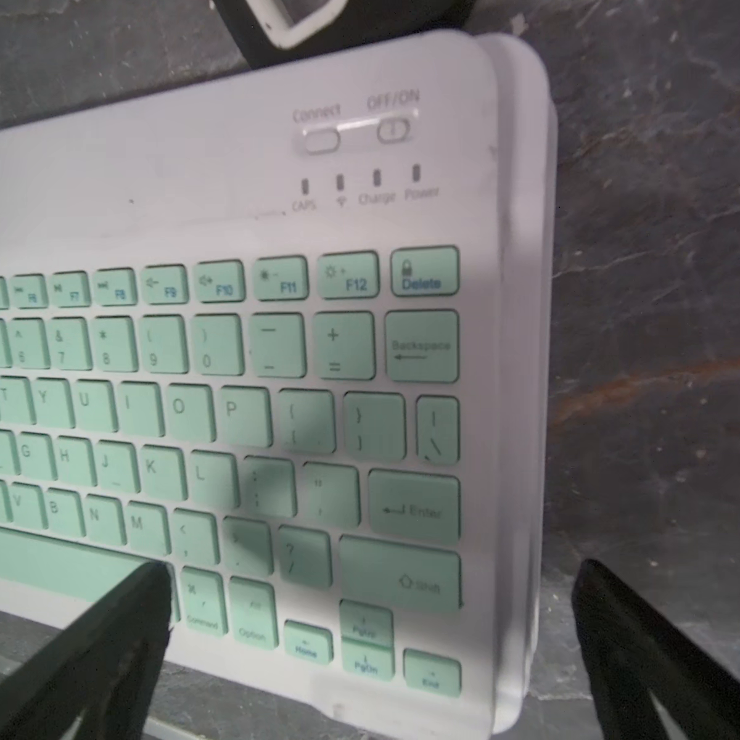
Input: gripper to the keypad at [88, 443] move?? left right up down fwd back
No need to be exact. Answer in a sentence.
Output: Your fingertips get to the keypad at [88, 443] if you move the hand 8 centimeters to the left, 1 centimeter up and 4 centimeters forward.
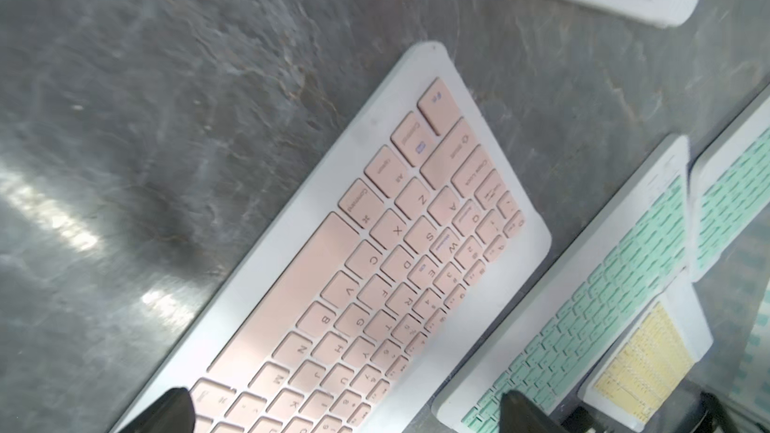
Input: gripper to the pink-keyed keypad at [421, 224] move?? left right up down fwd back
No need to be exact. Answer in a sentence.
Output: Your fingertips get to the pink-keyed keypad at [421, 224] if you move the hand 4 centimeters to the right, 2 centimeters up and 7 centimeters forward.
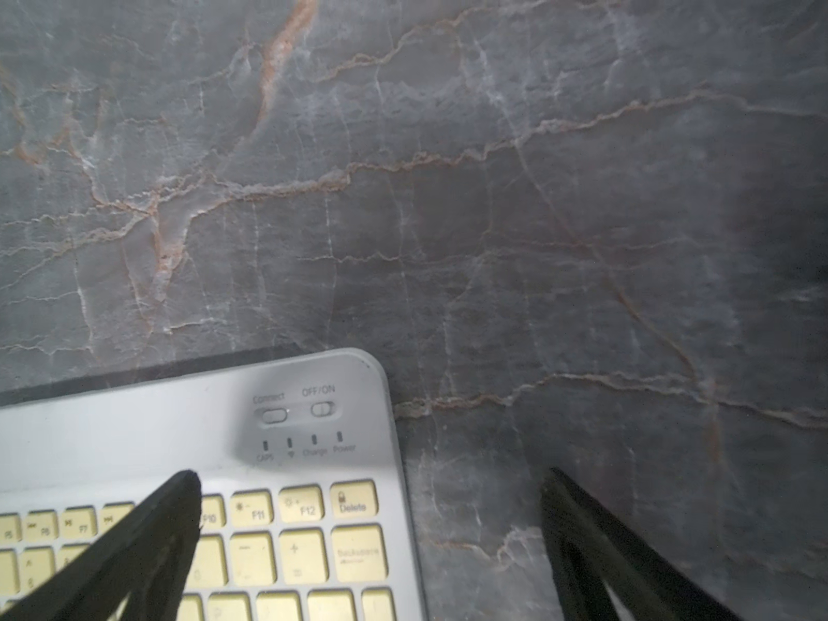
Input: gripper to the yellow keypad at [302, 507] move?? left right up down fwd back
No need to be exact. Answer in a sentence.
Output: Your fingertips get to the yellow keypad at [302, 507] if you move the hand 2 centimeters to the left, 1 centimeter down and 1 centimeter forward.
